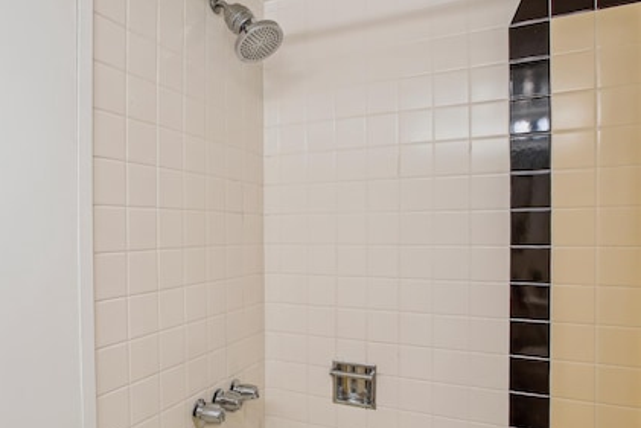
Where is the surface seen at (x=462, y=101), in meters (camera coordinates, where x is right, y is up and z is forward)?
(0.44, 0.35, 1.46)

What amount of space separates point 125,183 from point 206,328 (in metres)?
0.53

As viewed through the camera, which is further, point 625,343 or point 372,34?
point 372,34

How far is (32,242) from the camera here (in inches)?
32.1

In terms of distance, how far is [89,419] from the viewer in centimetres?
92

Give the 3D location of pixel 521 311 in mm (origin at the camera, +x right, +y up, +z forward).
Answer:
(592, -293, 1394)

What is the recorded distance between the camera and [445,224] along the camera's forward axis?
1.47m

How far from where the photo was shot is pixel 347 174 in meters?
1.58

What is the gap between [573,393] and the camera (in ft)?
4.42

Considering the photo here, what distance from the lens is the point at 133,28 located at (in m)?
1.08

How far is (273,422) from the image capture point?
166 cm

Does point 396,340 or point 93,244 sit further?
point 396,340

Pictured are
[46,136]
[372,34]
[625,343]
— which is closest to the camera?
[46,136]

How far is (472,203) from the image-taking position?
56.9 inches

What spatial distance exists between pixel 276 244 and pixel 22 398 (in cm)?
99

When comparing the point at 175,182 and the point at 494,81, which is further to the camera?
the point at 494,81

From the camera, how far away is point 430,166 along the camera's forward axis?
149 centimetres

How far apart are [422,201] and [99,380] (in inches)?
42.1

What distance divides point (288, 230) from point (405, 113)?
57 cm

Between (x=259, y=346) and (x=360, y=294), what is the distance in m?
0.43

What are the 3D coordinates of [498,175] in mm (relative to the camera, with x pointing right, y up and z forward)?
(533, 113, 1422)

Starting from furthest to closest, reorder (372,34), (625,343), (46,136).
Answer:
(372,34) > (625,343) > (46,136)

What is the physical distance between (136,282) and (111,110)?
0.42 m
